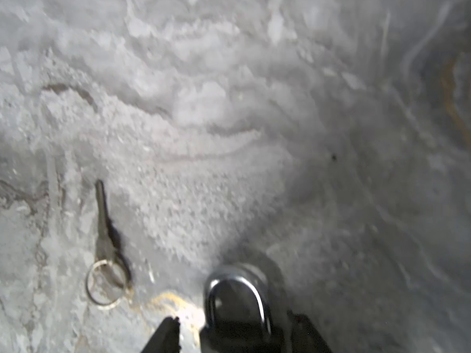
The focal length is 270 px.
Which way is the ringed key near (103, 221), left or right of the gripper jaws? Left, as far as I can tell.
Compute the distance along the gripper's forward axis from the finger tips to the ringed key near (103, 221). Around 4.6 centimeters to go.
